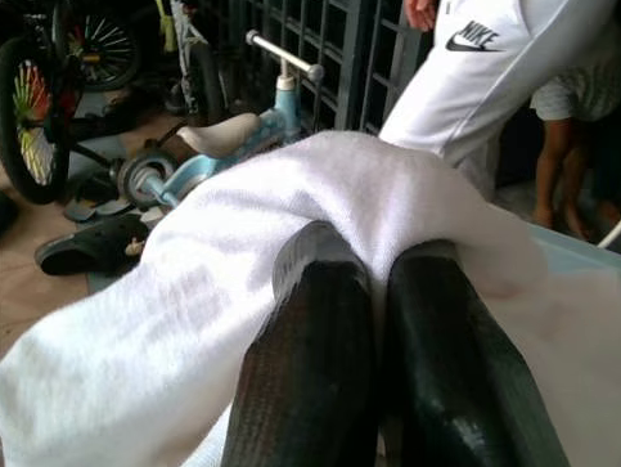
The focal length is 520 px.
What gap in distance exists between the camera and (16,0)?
131.3 cm

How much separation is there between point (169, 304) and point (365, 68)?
48.71 inches

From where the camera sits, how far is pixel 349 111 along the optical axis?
1319mm

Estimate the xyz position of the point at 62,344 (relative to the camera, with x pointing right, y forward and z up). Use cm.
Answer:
(-5.9, 12.5, -2.6)

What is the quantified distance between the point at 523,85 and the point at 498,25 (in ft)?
0.336

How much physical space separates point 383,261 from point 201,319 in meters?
0.051

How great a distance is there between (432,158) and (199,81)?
1496 millimetres

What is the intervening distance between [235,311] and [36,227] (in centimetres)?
142.4

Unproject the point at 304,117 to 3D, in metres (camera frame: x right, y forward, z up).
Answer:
(-0.018, 1.548, 0.350)

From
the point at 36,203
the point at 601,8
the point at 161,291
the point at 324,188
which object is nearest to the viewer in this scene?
the point at 324,188

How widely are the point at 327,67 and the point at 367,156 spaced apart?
1.379 m

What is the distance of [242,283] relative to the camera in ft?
0.353

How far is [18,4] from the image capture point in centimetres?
132.4

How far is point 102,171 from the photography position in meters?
1.473

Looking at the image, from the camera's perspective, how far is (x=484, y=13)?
714 millimetres

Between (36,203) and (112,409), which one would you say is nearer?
(112,409)

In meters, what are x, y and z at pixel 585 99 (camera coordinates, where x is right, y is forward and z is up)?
(0.693, 1.263, 0.336)

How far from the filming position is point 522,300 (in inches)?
4.43

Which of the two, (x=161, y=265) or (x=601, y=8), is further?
(x=601, y=8)

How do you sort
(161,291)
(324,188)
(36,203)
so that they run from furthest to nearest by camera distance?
(36,203) → (161,291) → (324,188)

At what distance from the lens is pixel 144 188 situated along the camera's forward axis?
1.383m

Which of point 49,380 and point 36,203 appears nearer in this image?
point 49,380

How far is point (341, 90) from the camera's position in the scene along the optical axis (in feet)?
4.284
